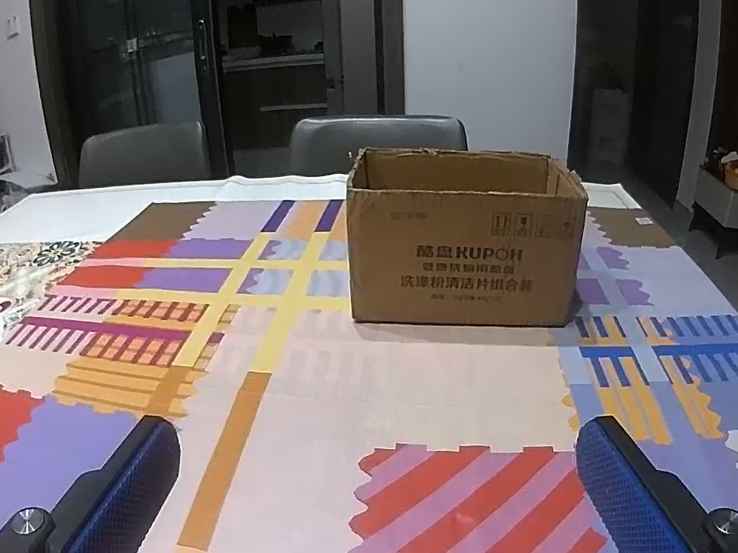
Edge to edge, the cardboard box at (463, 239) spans 22.7cm.
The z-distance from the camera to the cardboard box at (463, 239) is 45.2cm.
